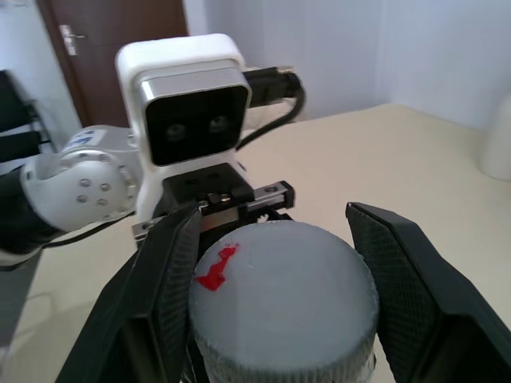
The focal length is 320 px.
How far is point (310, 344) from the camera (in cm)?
6.7
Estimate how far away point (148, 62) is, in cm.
11.5
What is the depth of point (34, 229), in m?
0.207
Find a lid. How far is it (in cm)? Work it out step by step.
Position in the image: (280, 287)
Endpoints: (189, 301), (378, 301)
Apparent span = 378 - 189 = 189 px
Real span ≈ 4.6 cm
Depth = focal length · real span / apparent span = 320 · 4.6 / 189 = 7.8 cm
